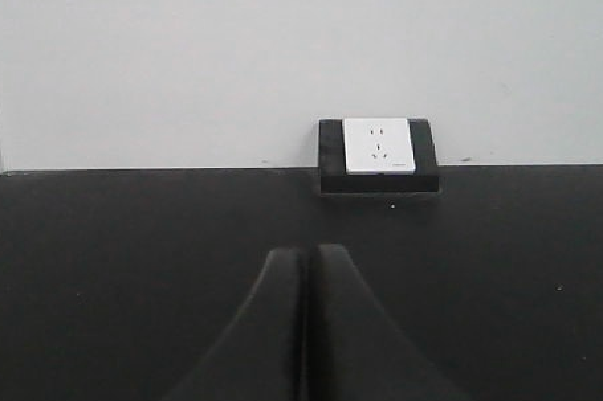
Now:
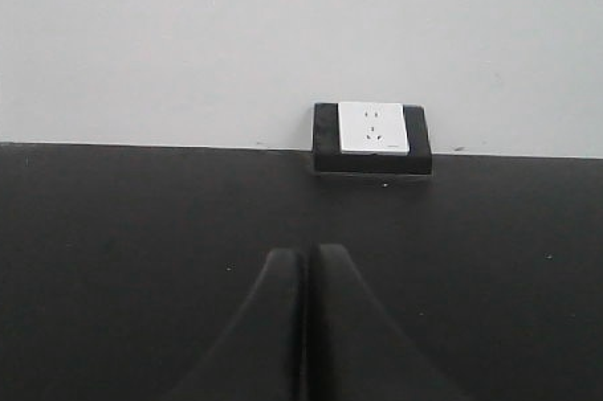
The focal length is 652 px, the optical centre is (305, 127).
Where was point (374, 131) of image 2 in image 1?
[380, 149]
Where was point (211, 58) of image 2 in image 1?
[213, 80]
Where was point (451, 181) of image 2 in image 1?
[458, 199]
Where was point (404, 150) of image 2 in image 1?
[411, 168]
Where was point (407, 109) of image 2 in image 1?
[412, 123]
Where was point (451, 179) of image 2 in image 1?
[458, 196]
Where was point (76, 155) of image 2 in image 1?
[82, 182]
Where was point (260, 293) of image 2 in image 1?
on the gripper
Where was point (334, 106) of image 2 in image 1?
[339, 123]
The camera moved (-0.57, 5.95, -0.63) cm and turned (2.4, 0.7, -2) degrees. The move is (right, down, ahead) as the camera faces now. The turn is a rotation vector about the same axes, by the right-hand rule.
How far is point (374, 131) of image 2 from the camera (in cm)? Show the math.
Same point in image 1: (380, 149)
Lens distortion: small
With the camera's turn undone = (380, 149) rotated by (-2.4, -0.7, 2) degrees = (371, 179)
Disparity in y = 179 - 131 = 48 px
Pixels from centre = 179 - 127 = 52 px
Depth = (focal length · move down - pixels from centre · move ahead) / disparity = (652 · 5.95 - 52 · (-0.63)) / 48 = (3879.4 - (-32.76)) / 48 = 3912.16 / 48 = 81.5 cm
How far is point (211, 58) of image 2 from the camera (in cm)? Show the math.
Same point in image 1: (213, 80)
Lens distortion: small
With the camera's turn undone = (213, 80) rotated by (-2.4, -0.7, 2) degrees = (206, 104)
Disparity in y = 104 - 58 = 46 px
Pixels from centre = 104 - 127 = -23 px
Depth = (focal length · move down - pixels from centre · move ahead) / disparity = (652 · 5.95 - (-23) · (-0.63)) / 46 = (3879.4 - 14.49) / 46 = 3864.91 / 46 = 84.0 cm
